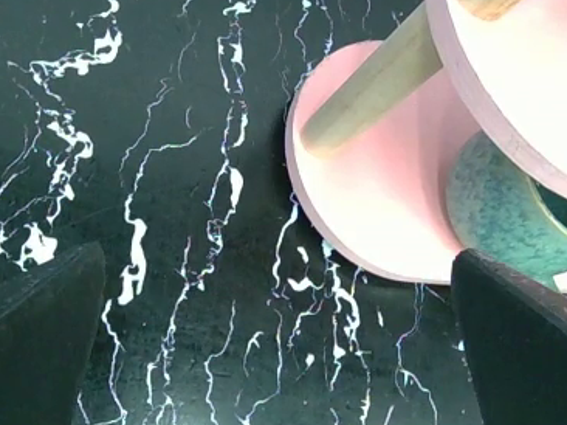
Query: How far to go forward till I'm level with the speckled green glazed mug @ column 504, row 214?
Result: The speckled green glazed mug @ column 504, row 214: 13.9 centimetres.
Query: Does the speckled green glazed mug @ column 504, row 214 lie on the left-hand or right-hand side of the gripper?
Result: Right.
